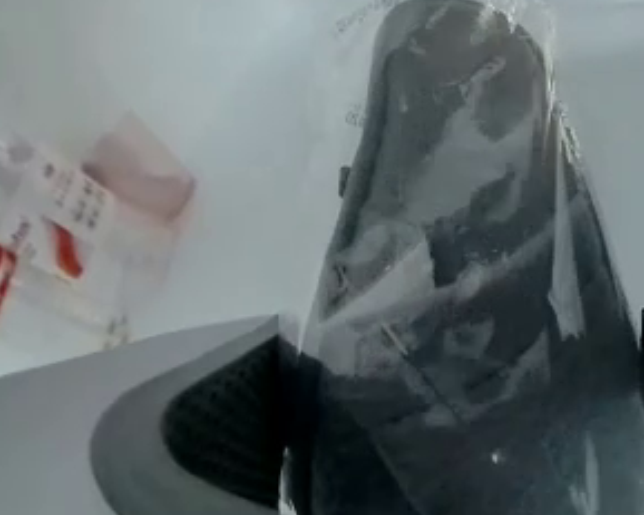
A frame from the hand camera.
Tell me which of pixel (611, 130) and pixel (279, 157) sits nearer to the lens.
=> pixel (611, 130)
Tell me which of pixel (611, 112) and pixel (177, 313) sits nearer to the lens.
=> pixel (611, 112)
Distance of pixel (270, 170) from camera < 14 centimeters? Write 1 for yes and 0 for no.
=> 0
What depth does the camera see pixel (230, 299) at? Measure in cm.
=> 29.0
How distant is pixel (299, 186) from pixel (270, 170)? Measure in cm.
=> 5.1
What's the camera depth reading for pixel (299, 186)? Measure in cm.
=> 29.2
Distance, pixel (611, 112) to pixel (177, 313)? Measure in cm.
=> 38.5
